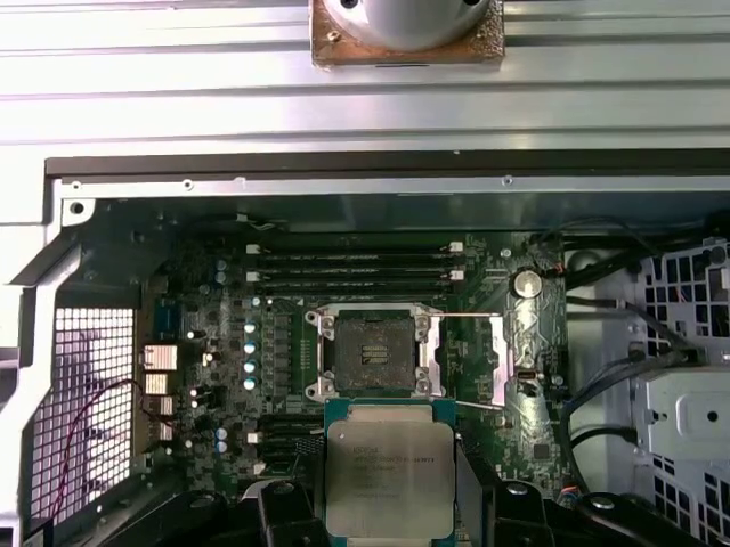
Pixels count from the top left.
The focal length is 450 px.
Question: Say the depth of the cpu located at (x=389, y=466). A rough figure will do. Answer in a sentence.
Answer: I'd say 0.16 metres.

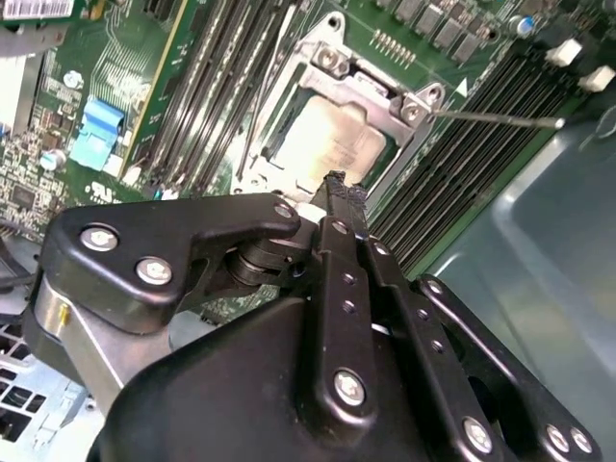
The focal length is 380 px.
Question: Say the depth of the cpu cover located at (x=371, y=91). A rough figure will do. Answer in a sentence.
Answer: I'd say 0.17 metres.

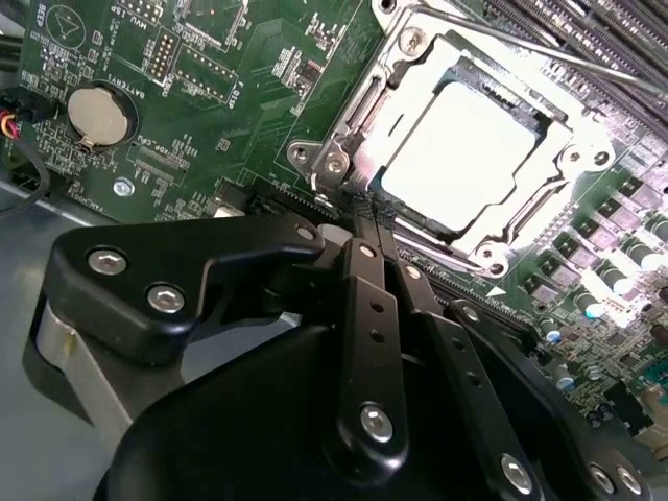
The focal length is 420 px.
Question: Say the depth of the screw located at (x=335, y=161). A rough figure will do. Answer in a sentence.
Answer: I'd say 0.15 metres.

